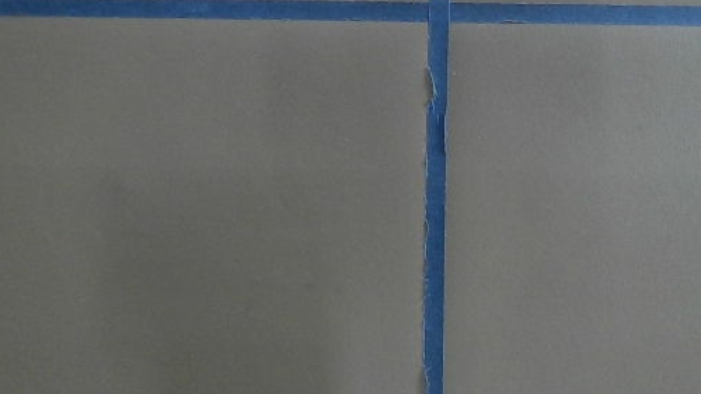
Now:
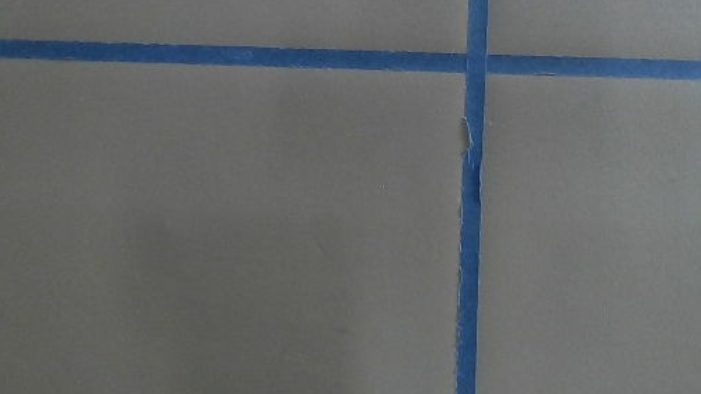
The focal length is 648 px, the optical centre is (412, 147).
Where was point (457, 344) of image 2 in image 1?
[425, 297]
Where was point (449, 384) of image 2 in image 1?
[417, 338]
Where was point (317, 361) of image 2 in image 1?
[282, 317]
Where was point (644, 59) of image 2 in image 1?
[609, 5]
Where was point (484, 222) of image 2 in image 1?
[449, 173]
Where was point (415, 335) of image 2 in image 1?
[382, 290]
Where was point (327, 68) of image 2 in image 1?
[286, 19]
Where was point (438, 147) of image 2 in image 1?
[401, 99]
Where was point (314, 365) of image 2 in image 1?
[280, 322]
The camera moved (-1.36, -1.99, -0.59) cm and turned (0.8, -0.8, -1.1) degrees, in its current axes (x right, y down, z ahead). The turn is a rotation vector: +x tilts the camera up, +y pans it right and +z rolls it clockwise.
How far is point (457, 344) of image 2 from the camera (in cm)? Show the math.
Same point in image 1: (425, 297)
Lens distortion: small
Corrected for the turn = (425, 297) rotated by (-0.8, 0.8, 1.1) degrees = (431, 307)
Disparity in y = 307 − 344 = -37 px
Pixels from centre = 307 − 147 = 160 px
Depth = (focal length × move down − pixels from centre × move ahead) / disparity = (648 × (-1.99) − 160 × (-0.59)) / (-37) = (-1289.52 − (-94.4)) / (-37) = -1195.12 / (-37) = 32.3 cm
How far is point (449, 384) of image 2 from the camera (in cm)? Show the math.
Same point in image 1: (417, 338)
Lens distortion: small
Corrected for the turn = (417, 338) rotated by (-0.8, 0.8, 1.1) degrees = (422, 348)
Disparity in y = 348 − 384 = -36 px
Pixels from centre = 348 − 147 = 201 px
Depth = (focal length × move down − pixels from centre × move ahead) / disparity = (648 × (-1.99) − 201 × (-0.59)) / (-36) = (-1289.52 − (-118.59)) / (-36) = -1170.93 / (-36) = 32.5 cm
